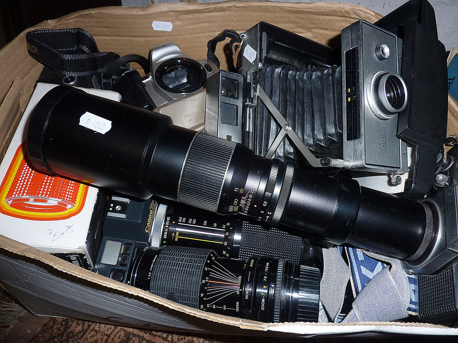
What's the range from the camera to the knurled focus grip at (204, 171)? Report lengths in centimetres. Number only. 36.1
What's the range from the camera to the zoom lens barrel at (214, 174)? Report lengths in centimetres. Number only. 36.2
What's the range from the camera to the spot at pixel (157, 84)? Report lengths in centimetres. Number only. 49.2
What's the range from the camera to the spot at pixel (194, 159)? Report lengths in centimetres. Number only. 36.2
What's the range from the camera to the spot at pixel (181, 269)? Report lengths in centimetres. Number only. 39.9
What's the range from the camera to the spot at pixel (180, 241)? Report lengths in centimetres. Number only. 43.7
